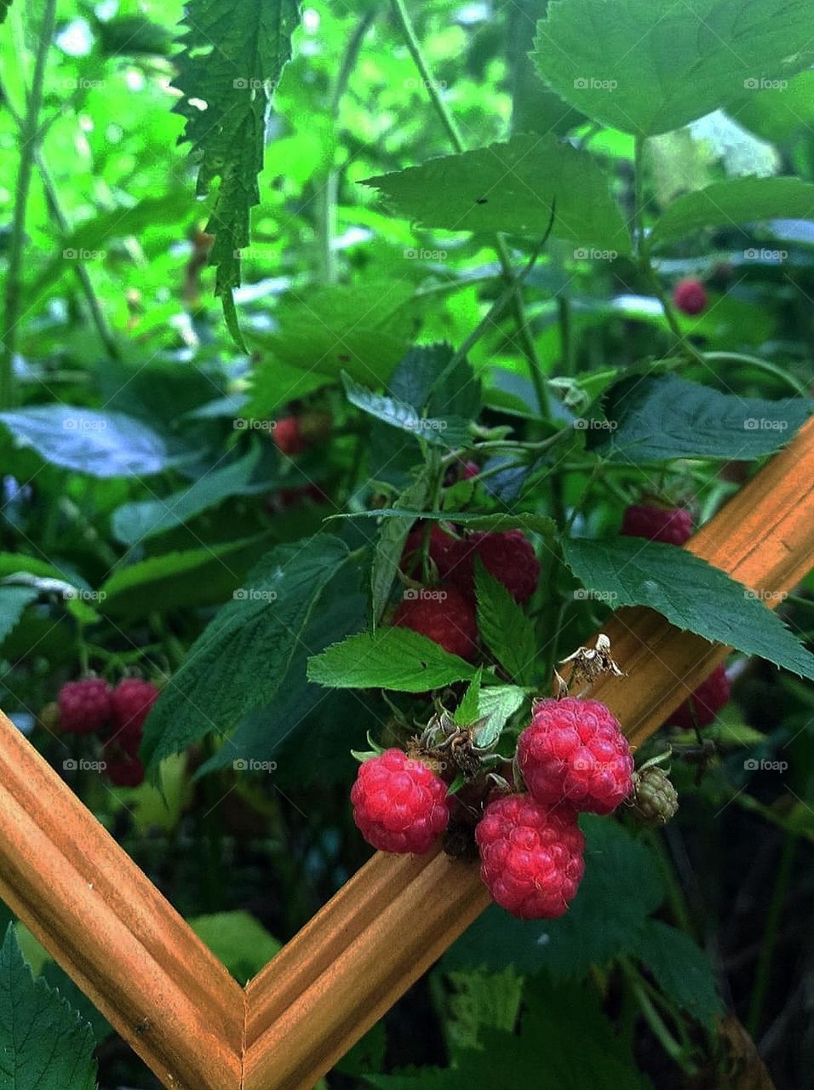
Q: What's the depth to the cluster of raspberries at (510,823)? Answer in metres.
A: 0.240 m
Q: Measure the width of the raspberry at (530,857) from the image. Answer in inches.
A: 0.7 in
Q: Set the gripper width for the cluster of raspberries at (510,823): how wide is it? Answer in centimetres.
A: 4.4 cm
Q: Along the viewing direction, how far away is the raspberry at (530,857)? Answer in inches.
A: 9.2 in
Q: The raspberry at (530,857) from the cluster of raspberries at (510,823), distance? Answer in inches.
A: 0.3 in
